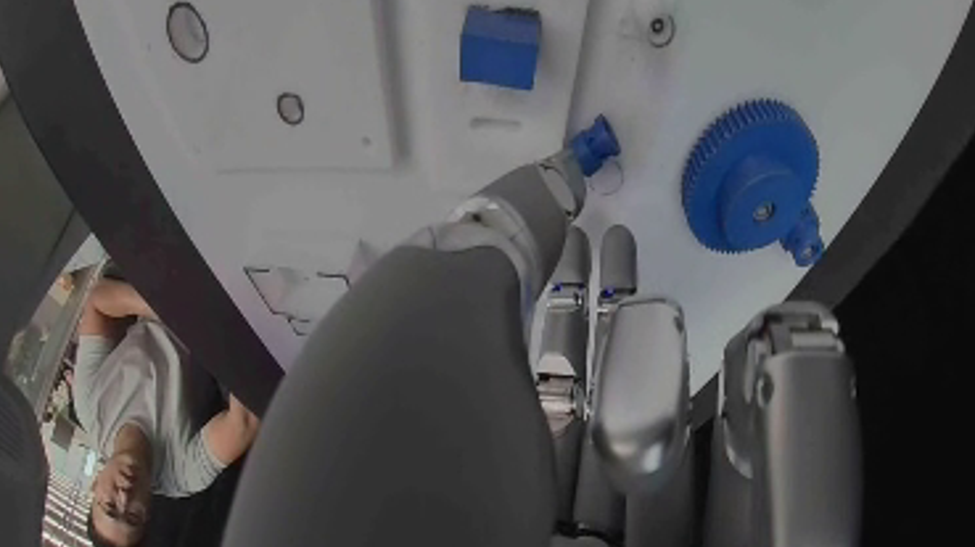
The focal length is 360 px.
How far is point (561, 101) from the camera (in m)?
0.11
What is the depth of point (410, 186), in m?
0.15
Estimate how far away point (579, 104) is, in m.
0.12
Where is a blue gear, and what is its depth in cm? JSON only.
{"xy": [741, 178], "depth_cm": 11.1}
